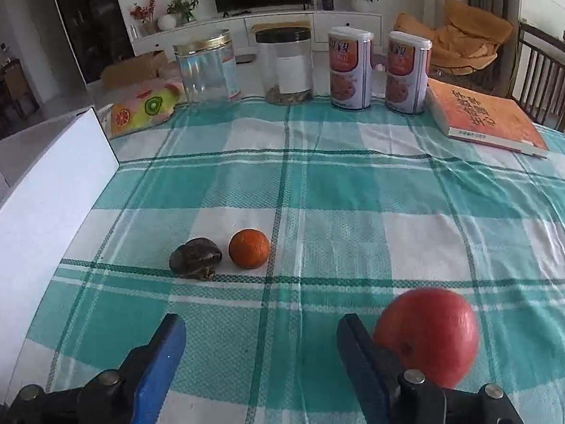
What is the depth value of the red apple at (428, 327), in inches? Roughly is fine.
5
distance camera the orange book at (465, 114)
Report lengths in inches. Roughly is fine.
12
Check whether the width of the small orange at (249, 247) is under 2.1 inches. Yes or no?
yes
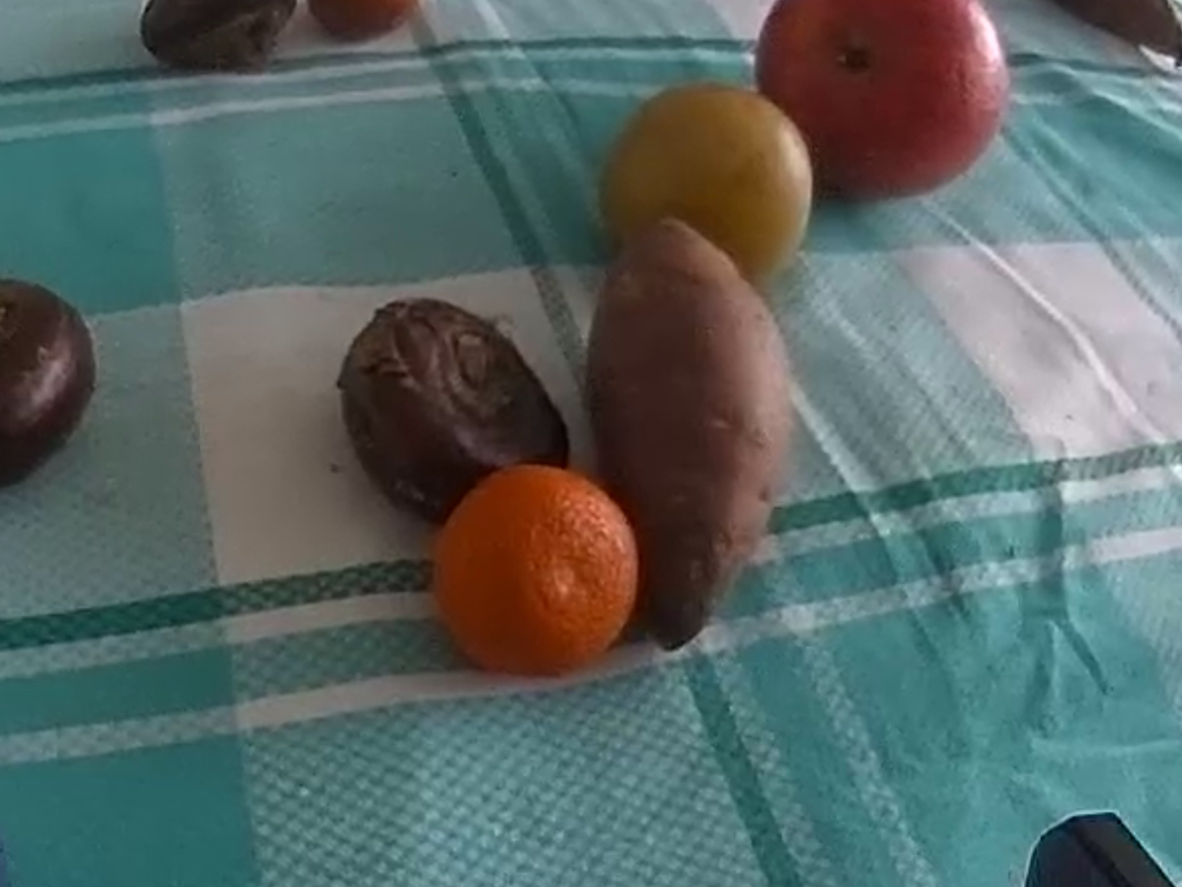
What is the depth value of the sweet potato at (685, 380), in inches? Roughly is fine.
9
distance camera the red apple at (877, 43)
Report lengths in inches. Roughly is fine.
11
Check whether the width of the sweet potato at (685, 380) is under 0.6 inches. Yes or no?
no
